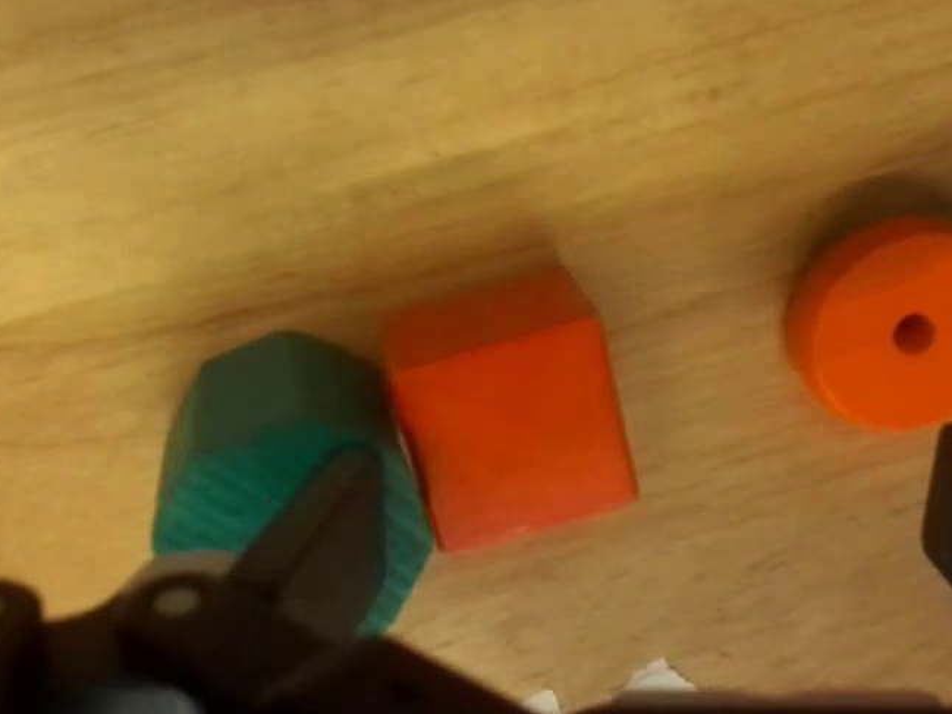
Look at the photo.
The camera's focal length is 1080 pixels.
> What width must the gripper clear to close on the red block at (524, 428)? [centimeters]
about 3.1 centimeters
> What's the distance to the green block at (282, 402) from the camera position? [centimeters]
about 15.4 centimeters
